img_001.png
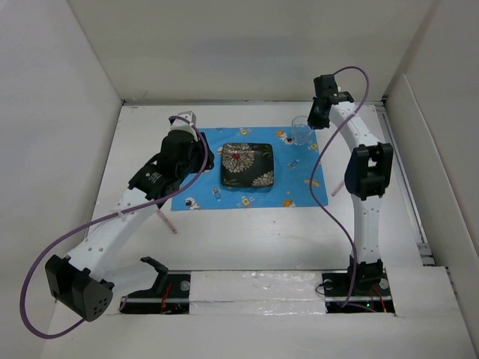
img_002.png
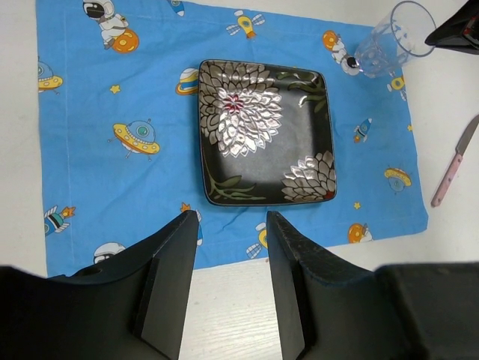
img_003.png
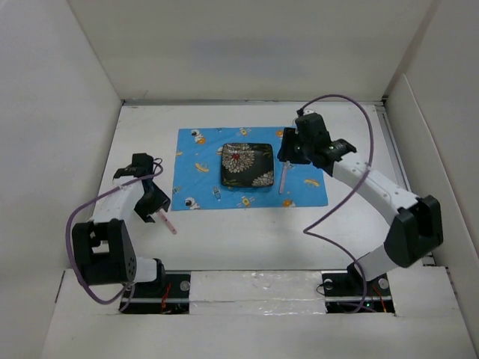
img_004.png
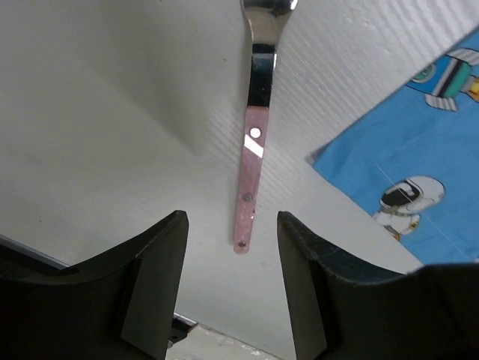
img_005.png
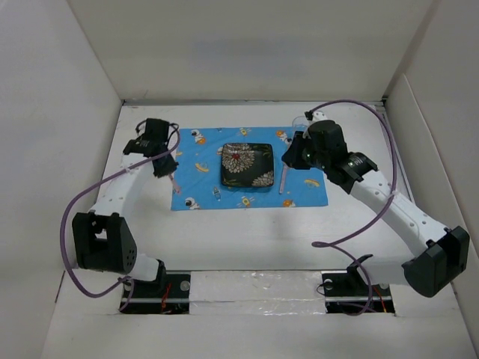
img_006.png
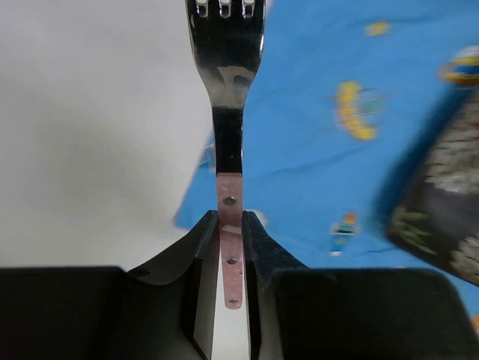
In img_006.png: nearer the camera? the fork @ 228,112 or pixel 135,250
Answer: the fork @ 228,112
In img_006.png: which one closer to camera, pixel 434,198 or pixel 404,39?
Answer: pixel 404,39
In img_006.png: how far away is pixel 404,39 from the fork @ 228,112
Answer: 21.2cm
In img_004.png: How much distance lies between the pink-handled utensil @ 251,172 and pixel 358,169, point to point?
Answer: 6.4cm
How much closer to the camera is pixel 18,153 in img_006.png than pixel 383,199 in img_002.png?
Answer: 22.1cm
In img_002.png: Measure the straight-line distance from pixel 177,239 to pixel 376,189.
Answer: 43.1cm
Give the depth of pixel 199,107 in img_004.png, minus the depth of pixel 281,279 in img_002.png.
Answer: 5.6cm
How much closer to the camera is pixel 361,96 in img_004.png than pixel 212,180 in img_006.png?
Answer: 12.2cm
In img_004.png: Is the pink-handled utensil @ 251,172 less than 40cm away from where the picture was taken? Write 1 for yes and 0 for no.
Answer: 1
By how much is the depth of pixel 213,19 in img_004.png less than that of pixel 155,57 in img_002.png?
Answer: 25.2cm
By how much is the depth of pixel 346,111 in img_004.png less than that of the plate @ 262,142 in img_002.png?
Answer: 25.2cm
